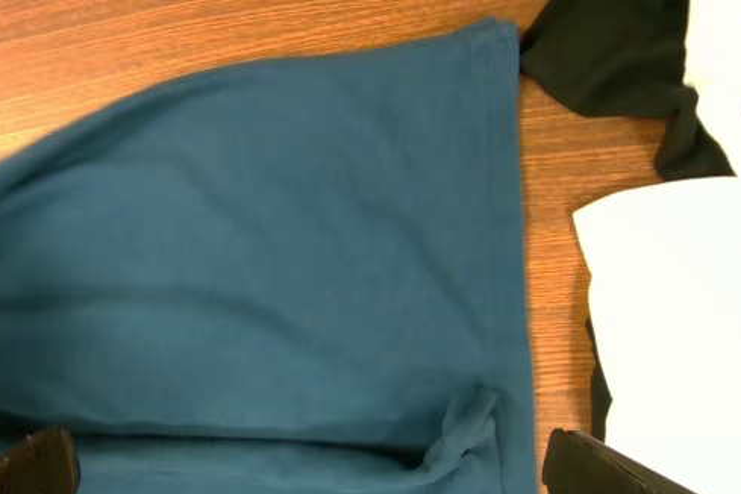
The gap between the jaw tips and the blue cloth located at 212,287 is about 0.253 meters.
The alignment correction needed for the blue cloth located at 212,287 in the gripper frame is 0.075 meters to the left and 0.078 meters down.
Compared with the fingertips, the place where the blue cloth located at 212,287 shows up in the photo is higher.
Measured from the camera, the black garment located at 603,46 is 0.271 meters away.
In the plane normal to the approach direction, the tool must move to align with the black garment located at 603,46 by 0.156 meters to the right and 0.073 meters up.
